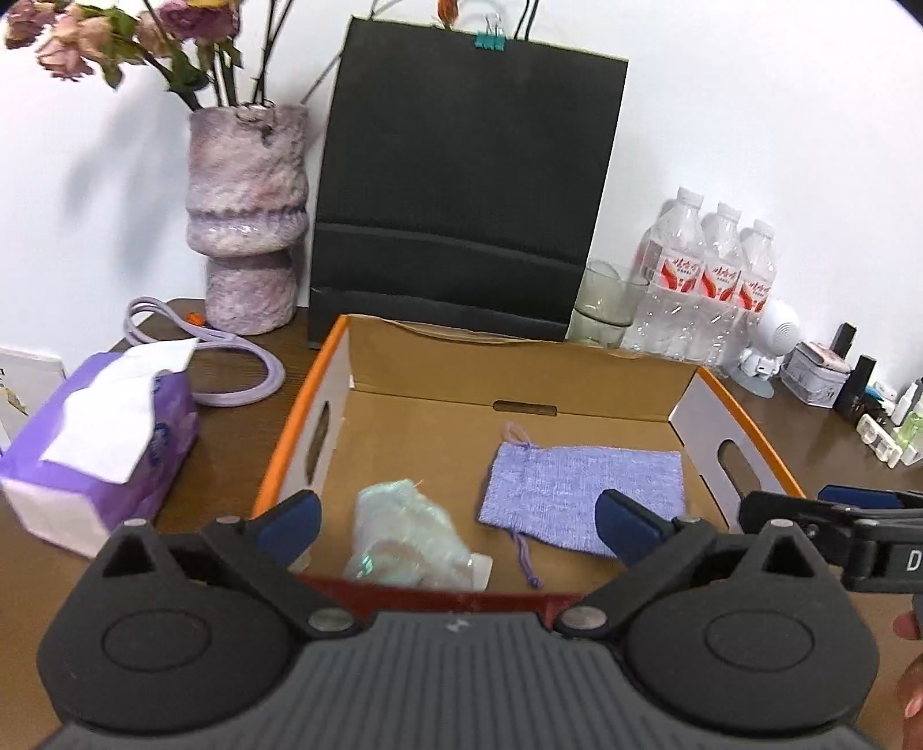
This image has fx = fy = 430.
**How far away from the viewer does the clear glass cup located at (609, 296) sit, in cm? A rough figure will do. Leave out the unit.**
47

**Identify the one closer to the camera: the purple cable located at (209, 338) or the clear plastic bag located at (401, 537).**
clear plastic bag

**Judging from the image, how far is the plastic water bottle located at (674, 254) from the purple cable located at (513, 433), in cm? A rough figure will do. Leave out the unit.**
29

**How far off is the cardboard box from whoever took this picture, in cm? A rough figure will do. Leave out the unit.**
36

